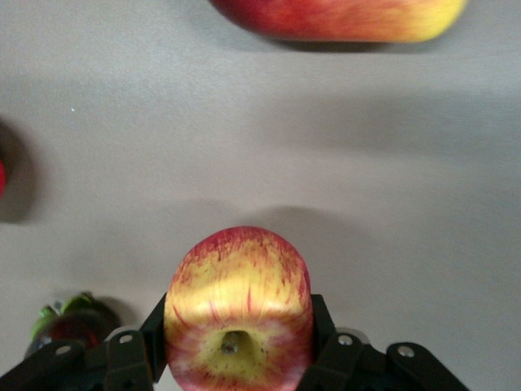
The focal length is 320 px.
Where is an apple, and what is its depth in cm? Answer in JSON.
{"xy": [239, 309], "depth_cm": 11.8}
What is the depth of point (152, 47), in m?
0.18
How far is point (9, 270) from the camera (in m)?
0.24
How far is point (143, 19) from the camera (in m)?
0.17
